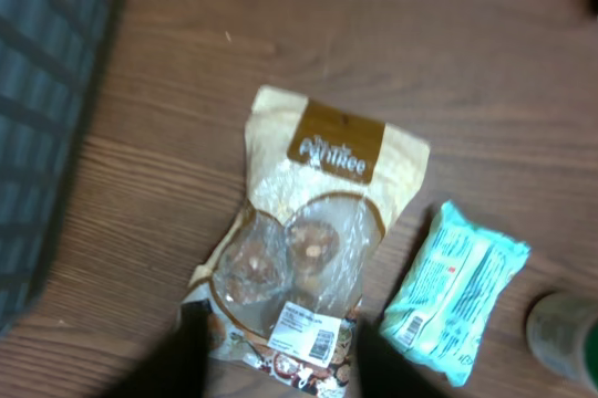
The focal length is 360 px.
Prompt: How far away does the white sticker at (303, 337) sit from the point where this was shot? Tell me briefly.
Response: Looks like 10.5 in.

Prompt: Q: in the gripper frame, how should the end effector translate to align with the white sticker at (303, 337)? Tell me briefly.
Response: 0.7 in right and 5.4 in down, then it's aligned.

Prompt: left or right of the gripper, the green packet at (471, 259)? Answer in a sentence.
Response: I'd say right.

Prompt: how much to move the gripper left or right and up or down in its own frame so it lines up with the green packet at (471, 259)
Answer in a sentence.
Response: To center the green packet at (471, 259) on the tool axis, the gripper moves 5.9 in right and 3.6 in down.

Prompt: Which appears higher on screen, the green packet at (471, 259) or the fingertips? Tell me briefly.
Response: In the picture, the green packet at (471, 259) appears higher than the fingertips.

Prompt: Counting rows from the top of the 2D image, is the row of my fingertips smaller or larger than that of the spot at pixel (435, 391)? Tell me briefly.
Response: The row number is smaller for the fingertips.

